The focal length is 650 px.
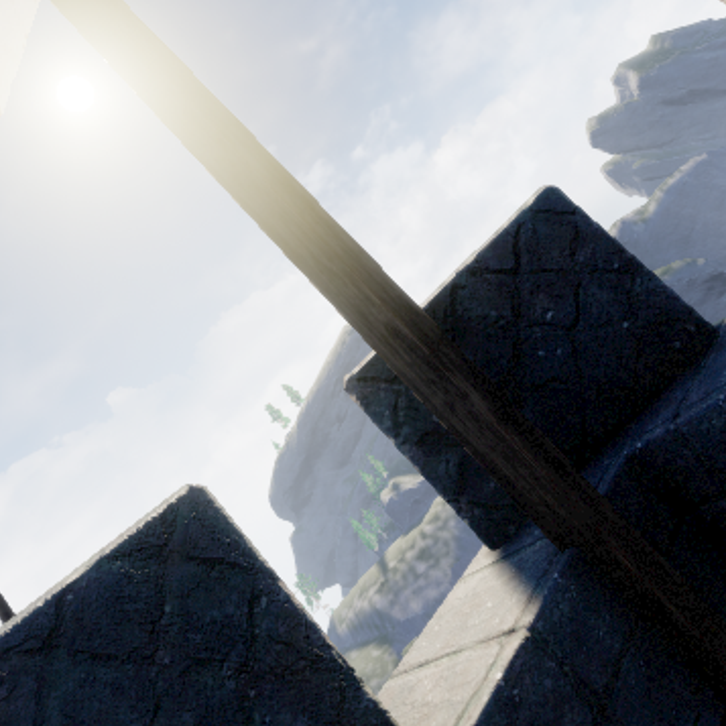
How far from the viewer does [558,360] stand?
9.64ft

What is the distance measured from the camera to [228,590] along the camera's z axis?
2.00 metres

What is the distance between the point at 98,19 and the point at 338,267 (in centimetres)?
148

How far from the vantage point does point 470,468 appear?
299 centimetres

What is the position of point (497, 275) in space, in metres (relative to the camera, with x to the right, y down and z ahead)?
(0.61, -0.42, 2.97)

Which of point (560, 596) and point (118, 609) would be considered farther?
point (560, 596)

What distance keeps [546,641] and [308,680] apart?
0.69 meters

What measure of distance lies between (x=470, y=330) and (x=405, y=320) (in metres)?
0.75

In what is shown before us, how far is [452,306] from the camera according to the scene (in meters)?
3.00

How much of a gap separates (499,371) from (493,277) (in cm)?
42

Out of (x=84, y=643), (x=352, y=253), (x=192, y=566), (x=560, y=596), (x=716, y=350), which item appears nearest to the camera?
(x=84, y=643)

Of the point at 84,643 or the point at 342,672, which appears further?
the point at 342,672

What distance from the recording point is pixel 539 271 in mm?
2948

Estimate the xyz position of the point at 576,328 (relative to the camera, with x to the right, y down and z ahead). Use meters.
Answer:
(0.94, -0.18, 2.93)

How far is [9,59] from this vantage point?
9.73ft

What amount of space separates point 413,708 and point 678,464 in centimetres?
124

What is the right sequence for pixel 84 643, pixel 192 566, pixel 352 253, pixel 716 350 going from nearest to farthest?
pixel 84 643
pixel 192 566
pixel 352 253
pixel 716 350

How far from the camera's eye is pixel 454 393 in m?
2.29

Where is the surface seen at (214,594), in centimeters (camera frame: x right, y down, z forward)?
(-43, 65, 198)

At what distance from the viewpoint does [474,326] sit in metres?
2.98

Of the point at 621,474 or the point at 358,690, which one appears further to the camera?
the point at 621,474

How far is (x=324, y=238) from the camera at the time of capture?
234 cm

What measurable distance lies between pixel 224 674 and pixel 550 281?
6.59ft
